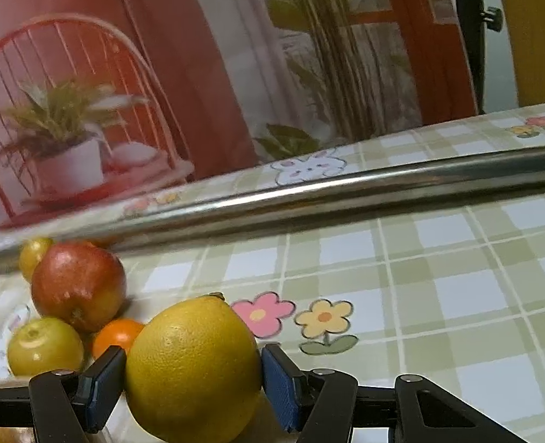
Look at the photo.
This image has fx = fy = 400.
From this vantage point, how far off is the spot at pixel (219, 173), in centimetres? 68.8cm
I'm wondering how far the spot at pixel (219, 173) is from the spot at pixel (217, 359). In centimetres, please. 58.8cm
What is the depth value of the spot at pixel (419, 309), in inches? 7.6in
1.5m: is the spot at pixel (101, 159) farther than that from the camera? no
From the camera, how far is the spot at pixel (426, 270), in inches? 8.5in
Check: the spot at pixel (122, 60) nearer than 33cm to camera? no
